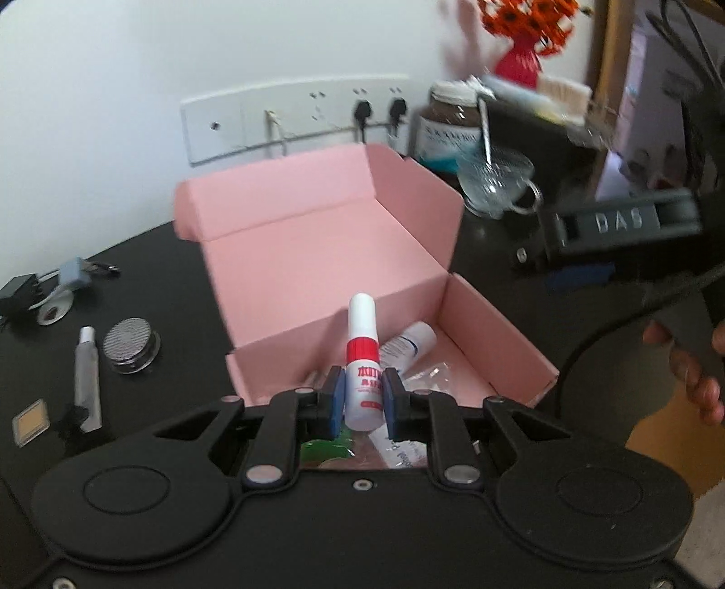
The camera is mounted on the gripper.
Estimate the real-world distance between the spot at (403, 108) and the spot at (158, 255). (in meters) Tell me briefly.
0.496 m
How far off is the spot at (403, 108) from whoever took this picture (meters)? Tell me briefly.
Depth: 0.571 m.
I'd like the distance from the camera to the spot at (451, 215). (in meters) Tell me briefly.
I'd say 0.247 m.
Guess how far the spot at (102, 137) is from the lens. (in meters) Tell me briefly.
Estimated at 0.302 m.
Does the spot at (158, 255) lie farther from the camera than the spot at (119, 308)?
yes
